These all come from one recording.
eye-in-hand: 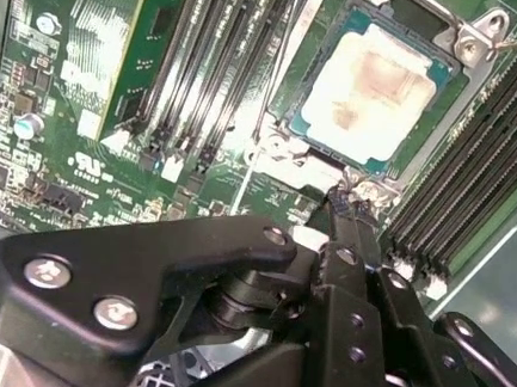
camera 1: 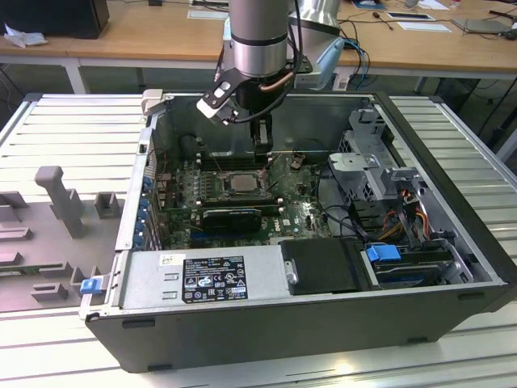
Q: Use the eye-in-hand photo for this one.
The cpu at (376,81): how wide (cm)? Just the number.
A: 4.3
